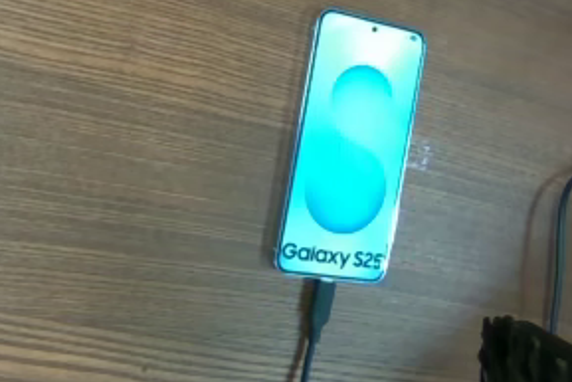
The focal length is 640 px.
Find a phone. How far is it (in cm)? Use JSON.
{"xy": [341, 206], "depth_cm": 35.7}
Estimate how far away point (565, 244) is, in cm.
42.0
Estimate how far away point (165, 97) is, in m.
0.332
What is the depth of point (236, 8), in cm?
34.2
